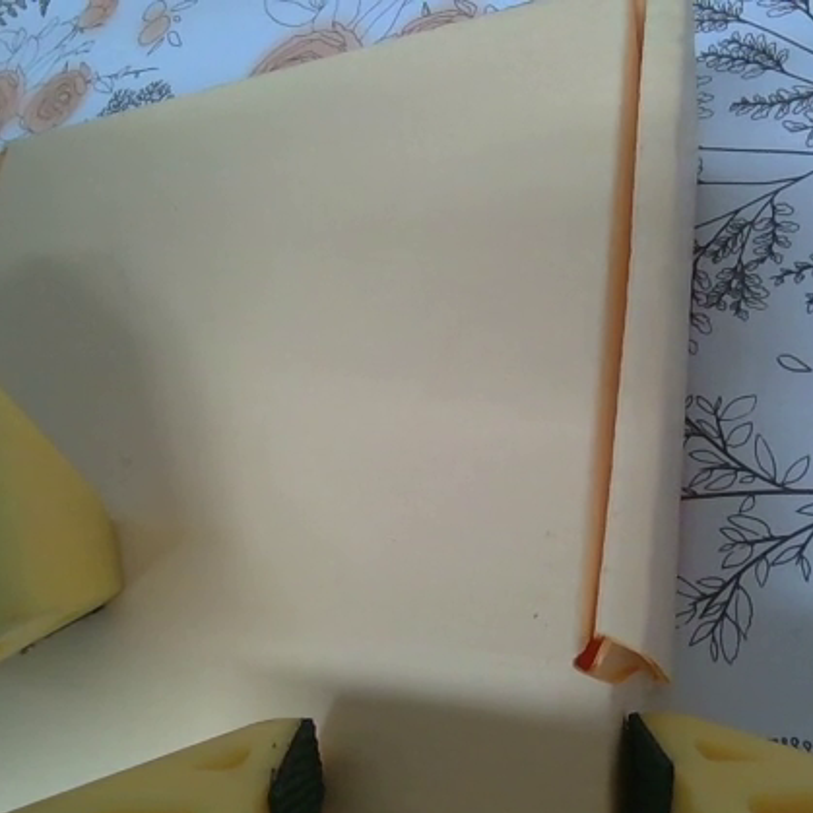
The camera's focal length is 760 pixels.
gripper pushed 10 cm where it points... still short of the box at <323, 330>? -> no
How far do I shift left or right to line up with the box at <323, 330> in centimetres? -> left by 2.3 cm
gripper cam: up or down to line up with the box at <323, 330>? -> up
